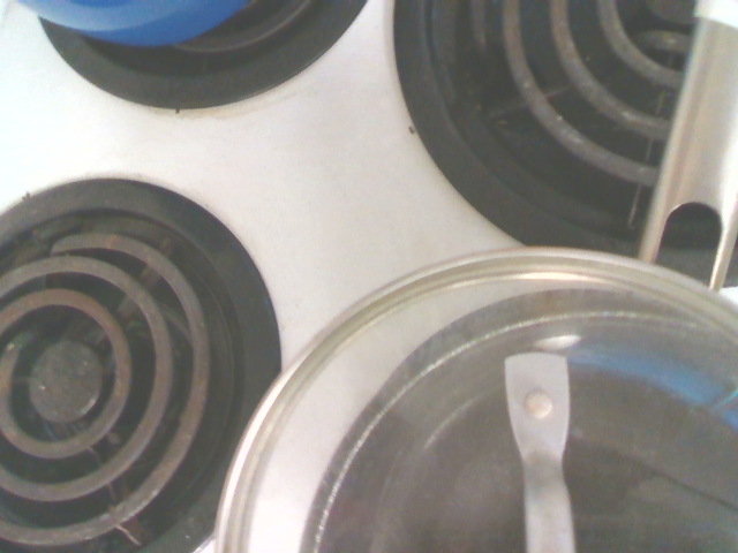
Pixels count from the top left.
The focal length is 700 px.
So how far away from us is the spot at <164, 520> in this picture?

28.3 centimetres

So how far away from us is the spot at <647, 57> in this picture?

27.3 centimetres

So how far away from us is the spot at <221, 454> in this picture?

28.5 centimetres

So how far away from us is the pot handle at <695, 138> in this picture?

18.5 centimetres

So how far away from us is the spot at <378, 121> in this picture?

31.0 centimetres

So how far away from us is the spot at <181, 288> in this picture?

29.6 centimetres

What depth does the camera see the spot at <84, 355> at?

30.2 centimetres

